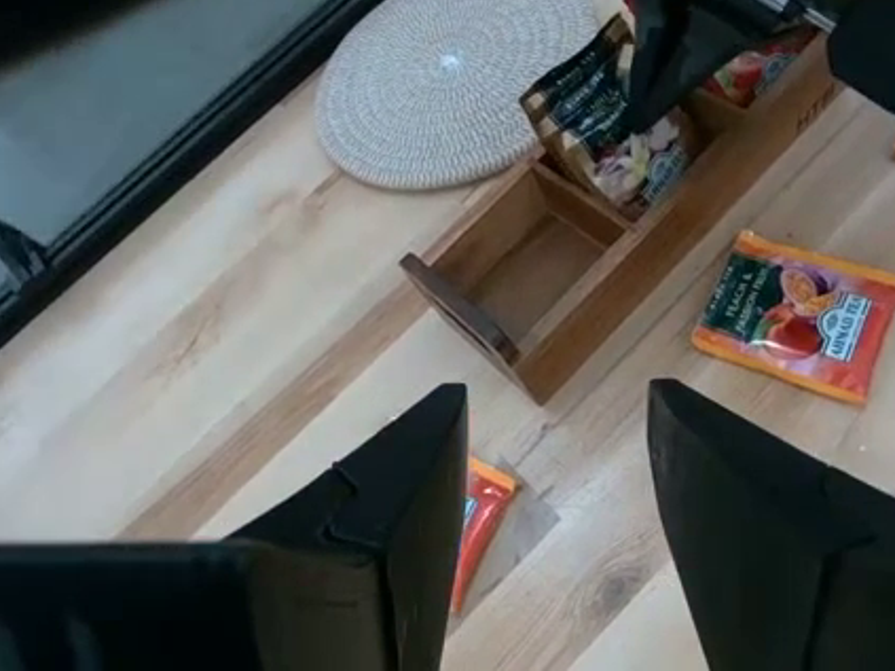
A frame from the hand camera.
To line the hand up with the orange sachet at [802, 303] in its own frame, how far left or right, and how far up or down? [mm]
The gripper should go 126 millimetres to the right and 53 millimetres down.
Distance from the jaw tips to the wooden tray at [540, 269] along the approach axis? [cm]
24.2 centimetres ahead.
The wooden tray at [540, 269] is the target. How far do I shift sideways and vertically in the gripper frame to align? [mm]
To center the wooden tray at [540, 269] on the tool axis, the gripper moves 10 millimetres to the right and 53 millimetres down.
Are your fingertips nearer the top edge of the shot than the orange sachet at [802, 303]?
No.
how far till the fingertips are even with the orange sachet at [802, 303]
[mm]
That'd be 192 millimetres.
